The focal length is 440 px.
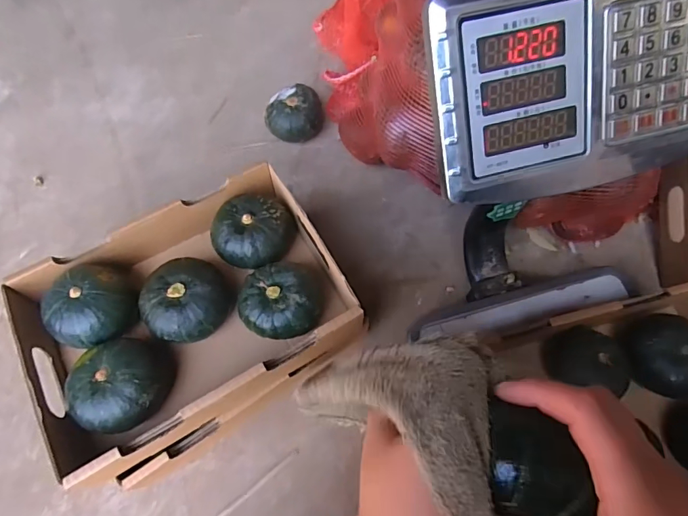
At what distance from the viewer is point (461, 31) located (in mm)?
320

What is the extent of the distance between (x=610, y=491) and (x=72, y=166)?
83.7 cm

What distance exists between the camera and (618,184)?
0.528 m

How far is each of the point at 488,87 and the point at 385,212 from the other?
0.369 meters

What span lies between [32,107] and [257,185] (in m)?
0.578

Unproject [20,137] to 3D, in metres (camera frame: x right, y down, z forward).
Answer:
(-0.569, -0.212, 0.780)

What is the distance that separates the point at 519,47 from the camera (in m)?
0.335

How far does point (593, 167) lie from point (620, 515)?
27.9cm

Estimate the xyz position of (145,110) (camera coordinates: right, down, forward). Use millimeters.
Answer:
(-357, -265, 797)

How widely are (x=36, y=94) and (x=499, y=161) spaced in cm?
86.9

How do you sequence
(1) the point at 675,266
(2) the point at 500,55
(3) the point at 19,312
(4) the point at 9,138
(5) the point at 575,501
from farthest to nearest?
(4) the point at 9,138 > (1) the point at 675,266 > (3) the point at 19,312 > (2) the point at 500,55 > (5) the point at 575,501

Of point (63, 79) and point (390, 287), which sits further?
point (63, 79)

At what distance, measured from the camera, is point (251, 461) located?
56.9 cm

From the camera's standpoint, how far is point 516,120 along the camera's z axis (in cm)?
35.3

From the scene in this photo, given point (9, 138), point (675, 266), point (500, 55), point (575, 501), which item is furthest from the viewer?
point (9, 138)

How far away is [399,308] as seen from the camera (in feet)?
2.122

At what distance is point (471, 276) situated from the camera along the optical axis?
0.617 metres

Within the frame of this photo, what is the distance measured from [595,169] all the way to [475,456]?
0.932 feet

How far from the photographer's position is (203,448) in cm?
56.4

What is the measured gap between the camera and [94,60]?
2.774 ft

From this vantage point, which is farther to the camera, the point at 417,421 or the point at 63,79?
the point at 63,79

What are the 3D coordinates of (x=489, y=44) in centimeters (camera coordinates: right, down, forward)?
(10.8, -15.9, 32.9)

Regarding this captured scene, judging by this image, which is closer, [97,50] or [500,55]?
[500,55]
